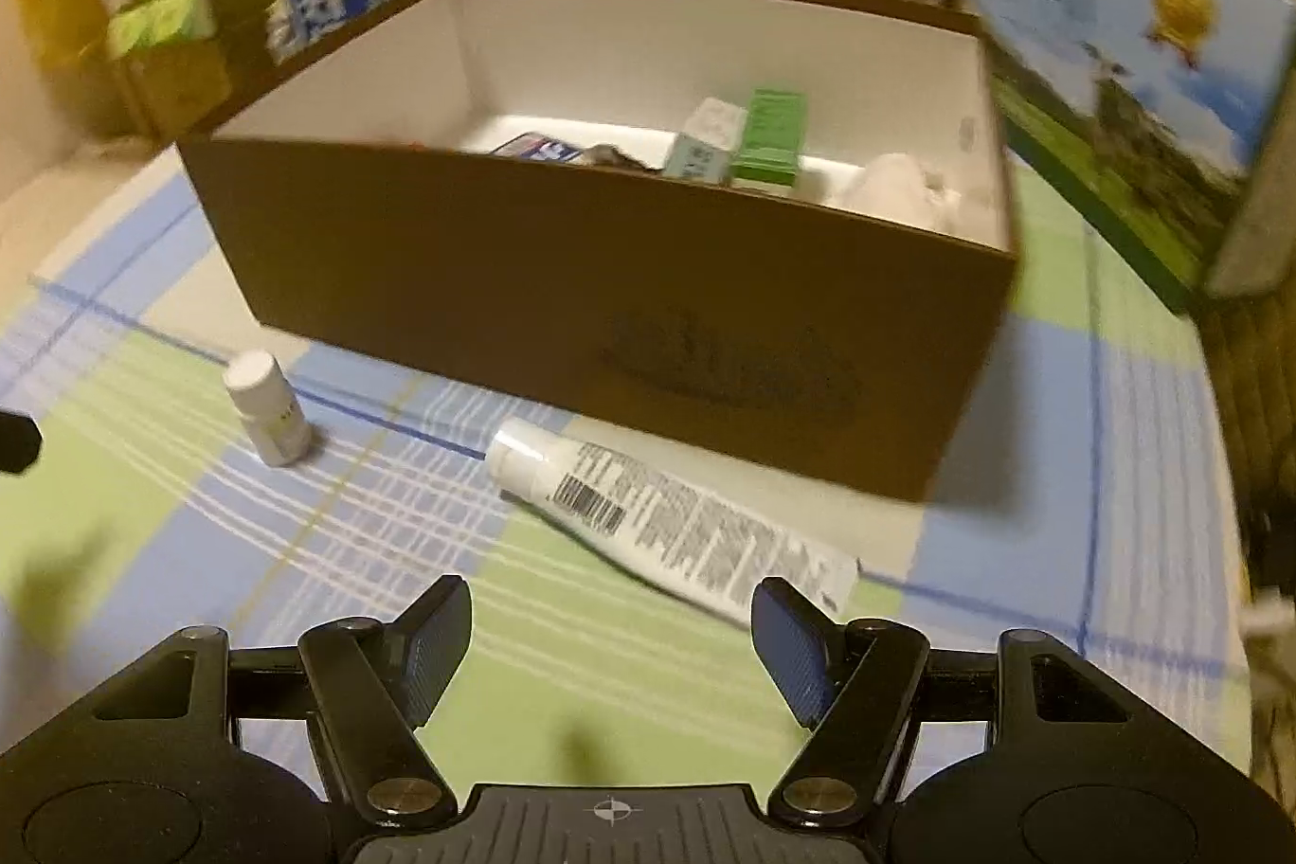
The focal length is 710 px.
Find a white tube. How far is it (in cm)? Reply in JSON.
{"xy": [673, 533], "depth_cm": 24.9}
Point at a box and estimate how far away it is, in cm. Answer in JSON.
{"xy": [800, 336], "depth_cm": 21.7}
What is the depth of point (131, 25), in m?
0.926
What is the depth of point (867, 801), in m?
0.056
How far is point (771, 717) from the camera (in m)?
0.211
